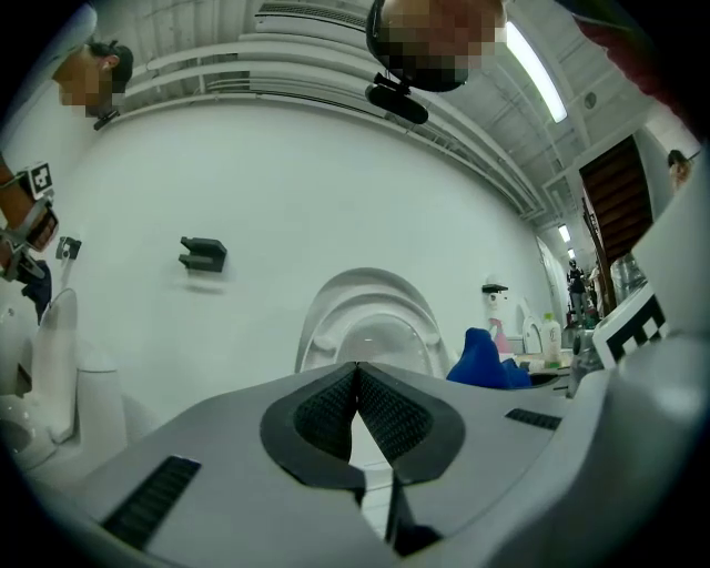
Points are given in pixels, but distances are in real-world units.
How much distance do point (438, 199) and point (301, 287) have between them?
132.0 cm

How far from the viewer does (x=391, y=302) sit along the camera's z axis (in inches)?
16.14

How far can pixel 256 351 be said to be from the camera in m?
0.560

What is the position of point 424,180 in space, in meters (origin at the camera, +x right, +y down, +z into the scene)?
(0.614, -0.891, 1.266)

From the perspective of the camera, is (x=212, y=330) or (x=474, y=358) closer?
(x=474, y=358)

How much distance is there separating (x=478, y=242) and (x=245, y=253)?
1.741 m

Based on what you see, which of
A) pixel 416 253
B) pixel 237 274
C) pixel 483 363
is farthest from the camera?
pixel 416 253

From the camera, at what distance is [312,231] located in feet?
2.552

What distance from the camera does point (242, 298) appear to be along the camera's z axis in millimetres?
595

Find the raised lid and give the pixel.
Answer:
(366, 316)

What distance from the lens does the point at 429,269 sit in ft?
3.181

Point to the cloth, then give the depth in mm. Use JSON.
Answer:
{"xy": [483, 361], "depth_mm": 133}

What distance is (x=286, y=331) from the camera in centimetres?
61.9

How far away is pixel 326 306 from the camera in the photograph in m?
0.419

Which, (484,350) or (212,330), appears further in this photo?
(212,330)

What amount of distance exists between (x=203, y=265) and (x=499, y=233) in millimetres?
2611

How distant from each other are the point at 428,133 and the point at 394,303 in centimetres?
213.8

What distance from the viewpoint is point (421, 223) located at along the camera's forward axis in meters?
1.064

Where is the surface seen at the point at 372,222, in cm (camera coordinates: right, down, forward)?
(10.3, -33.9, 91.7)
